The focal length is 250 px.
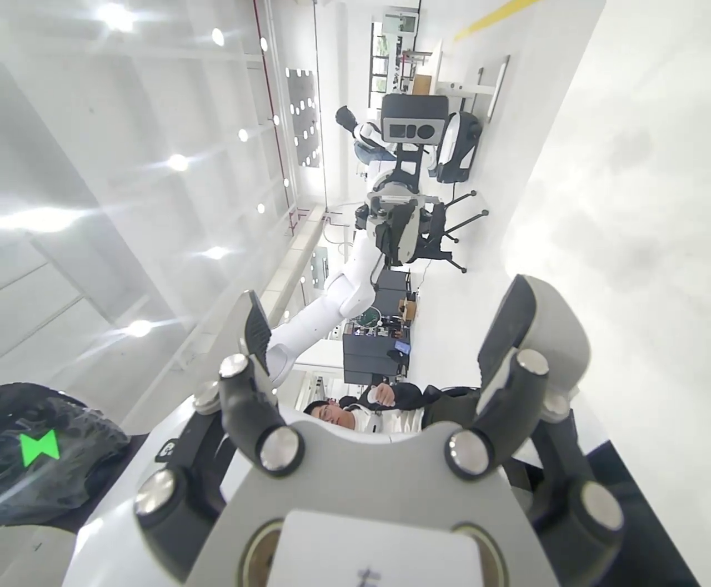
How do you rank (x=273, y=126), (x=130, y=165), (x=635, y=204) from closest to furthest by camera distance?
(x=635, y=204), (x=130, y=165), (x=273, y=126)

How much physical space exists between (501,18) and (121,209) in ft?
15.739

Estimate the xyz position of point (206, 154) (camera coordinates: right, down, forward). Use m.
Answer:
(-2.901, -2.048, 4.226)

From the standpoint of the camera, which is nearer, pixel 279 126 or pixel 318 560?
pixel 318 560

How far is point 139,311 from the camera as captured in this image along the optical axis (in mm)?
3582

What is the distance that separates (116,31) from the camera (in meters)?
2.987

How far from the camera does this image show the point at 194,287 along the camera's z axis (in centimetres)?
421.9

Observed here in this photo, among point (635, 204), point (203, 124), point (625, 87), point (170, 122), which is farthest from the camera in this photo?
point (203, 124)

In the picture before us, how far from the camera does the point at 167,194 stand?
12.246ft

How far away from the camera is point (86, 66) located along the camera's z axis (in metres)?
2.791

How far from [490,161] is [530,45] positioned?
767 millimetres

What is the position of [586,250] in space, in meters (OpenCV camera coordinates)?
(0.273, -0.031, 0.322)

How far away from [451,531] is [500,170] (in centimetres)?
238.9

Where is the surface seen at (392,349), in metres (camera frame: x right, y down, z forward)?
(0.276, 1.339, 4.397)

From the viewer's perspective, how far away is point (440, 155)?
276.0 centimetres

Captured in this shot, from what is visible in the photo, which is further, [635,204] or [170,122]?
[170,122]

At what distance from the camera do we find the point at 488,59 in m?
2.479

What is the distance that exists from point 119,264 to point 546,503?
189.10 inches

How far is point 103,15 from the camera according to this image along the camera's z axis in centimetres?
283.7

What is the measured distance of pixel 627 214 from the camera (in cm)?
27.4

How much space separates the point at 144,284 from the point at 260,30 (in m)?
5.459

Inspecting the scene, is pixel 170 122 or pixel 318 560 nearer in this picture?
pixel 318 560

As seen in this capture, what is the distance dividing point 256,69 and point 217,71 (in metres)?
1.105
